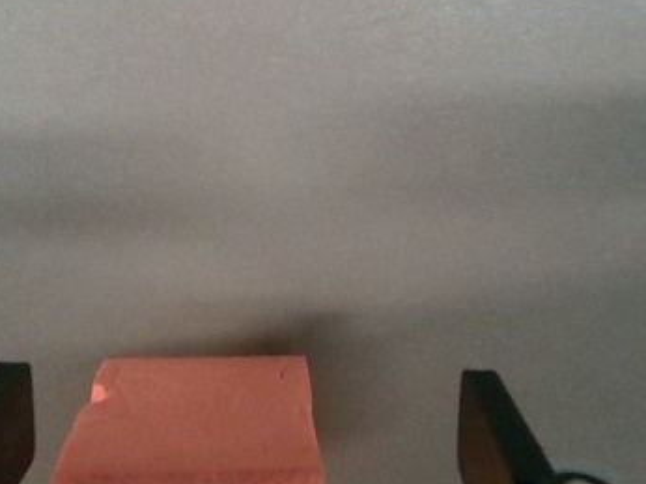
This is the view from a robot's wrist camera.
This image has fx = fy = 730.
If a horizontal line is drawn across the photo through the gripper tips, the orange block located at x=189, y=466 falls below it.
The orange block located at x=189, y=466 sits 2.0 cm from the gripper's fingertips.
